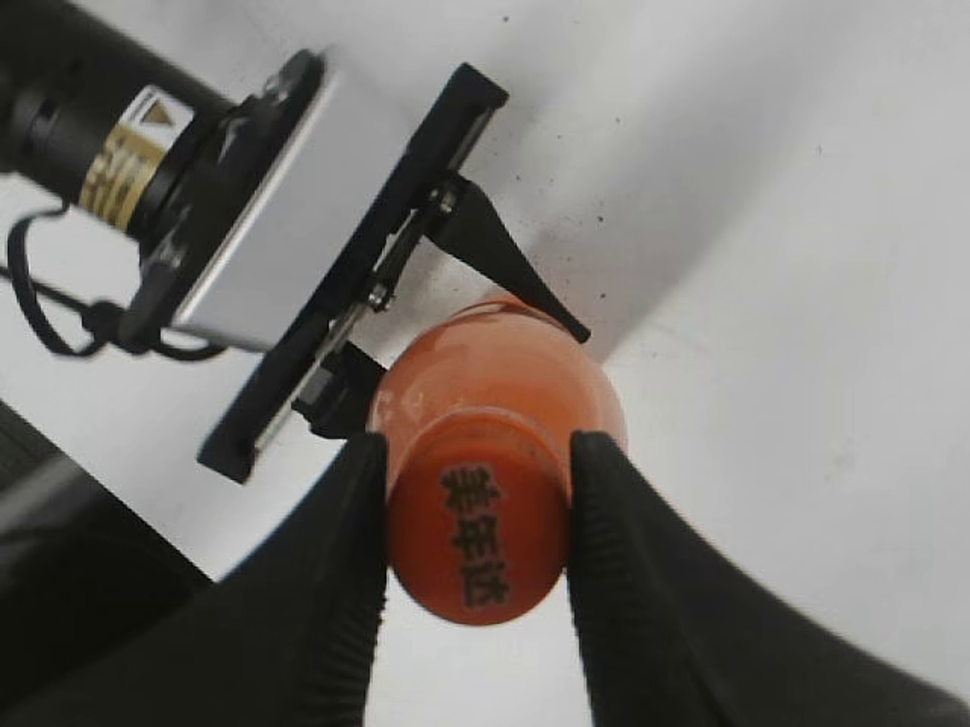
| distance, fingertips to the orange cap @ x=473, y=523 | 1.1 centimetres |
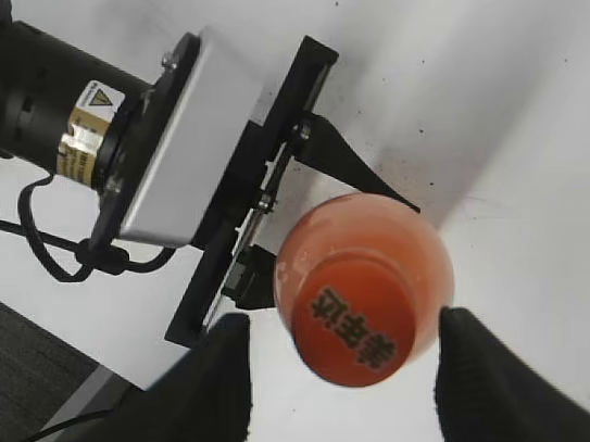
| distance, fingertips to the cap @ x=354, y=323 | 0.7 centimetres |
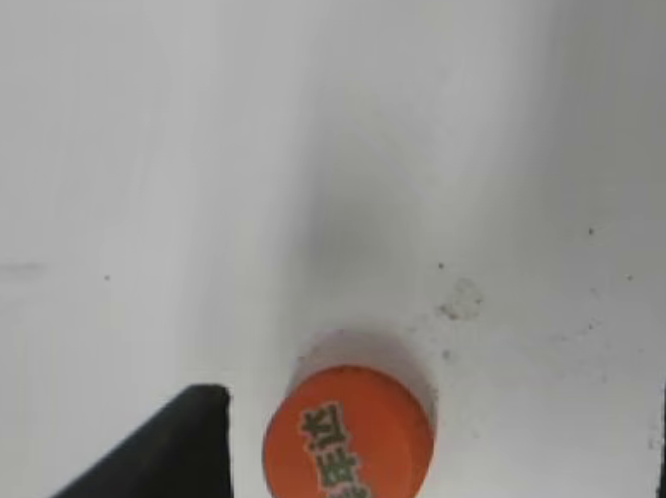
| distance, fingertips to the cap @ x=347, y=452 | 3.6 centimetres |
